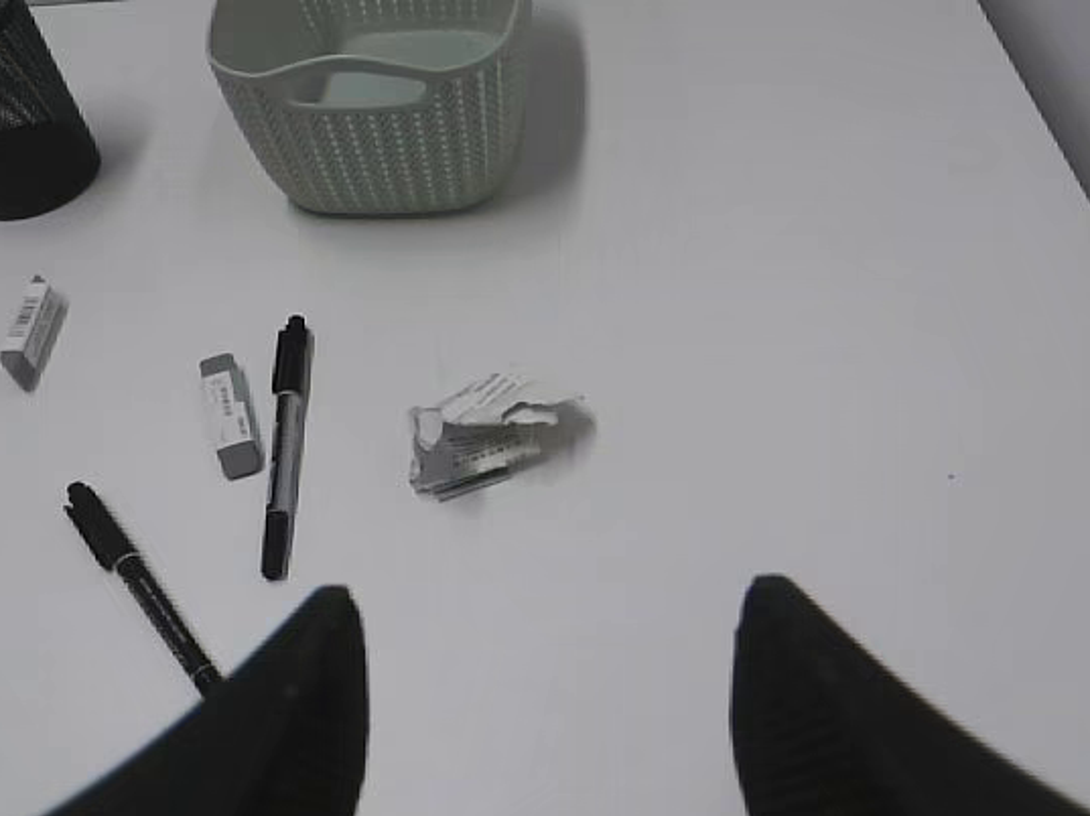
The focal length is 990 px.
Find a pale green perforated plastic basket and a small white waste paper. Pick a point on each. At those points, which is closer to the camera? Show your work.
Pale green perforated plastic basket: pixel (376, 106), depth: about 45.3 cm
Small white waste paper: pixel (492, 427), depth: about 40.8 cm
Depths: 40.8 < 45.3
Closer to the camera: small white waste paper
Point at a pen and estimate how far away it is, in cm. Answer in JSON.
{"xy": [295, 350], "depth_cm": 45.3}
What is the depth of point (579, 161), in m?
0.540
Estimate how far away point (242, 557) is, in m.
0.396
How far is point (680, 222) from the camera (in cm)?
50.5
